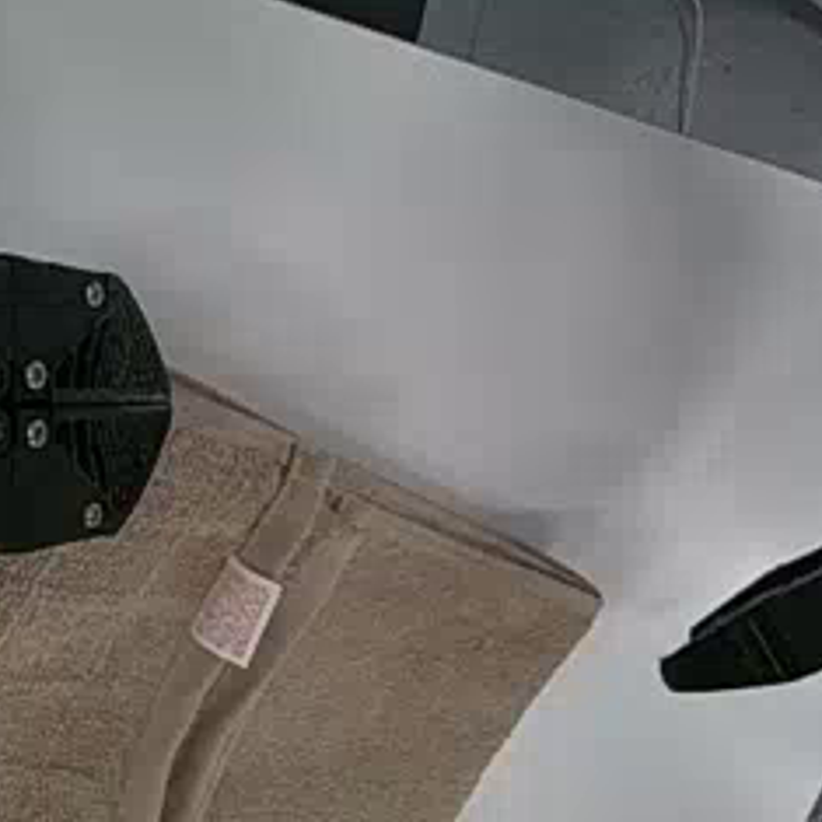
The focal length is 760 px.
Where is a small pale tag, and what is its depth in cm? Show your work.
Position in the image: (236, 613)
Edge pixels: (217, 651), (254, 576)
Span in the image = √((254 - 217)² + (651 - 576)²) = 84 px
Physical span ≈ 2.8 cm
Depth = focal length × physical span / span in the image = 760 × 2.8 / 84 = 25.3 cm
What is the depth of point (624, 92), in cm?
129.5
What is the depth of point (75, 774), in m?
0.262
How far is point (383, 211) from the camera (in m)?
0.271
